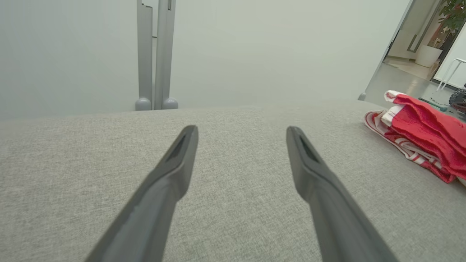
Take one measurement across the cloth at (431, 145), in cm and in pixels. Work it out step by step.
Actual span ≈ 8.4 cm
Opposite edges: (421, 166), (448, 115)
Span in pixels = √((448 - 421)² + (166 - 115)²) = 58 px
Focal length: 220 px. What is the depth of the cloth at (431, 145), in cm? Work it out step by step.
Distance = focal length · actual span / span in pixels = 220 · 8.4 / 58 = 31.9 cm
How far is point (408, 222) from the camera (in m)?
0.209
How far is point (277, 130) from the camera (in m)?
0.315
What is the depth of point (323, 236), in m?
0.067
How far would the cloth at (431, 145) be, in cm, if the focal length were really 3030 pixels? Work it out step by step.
Distance = focal length · actual span / span in pixels = 3030 · 8.4 / 58 = 438.8 cm
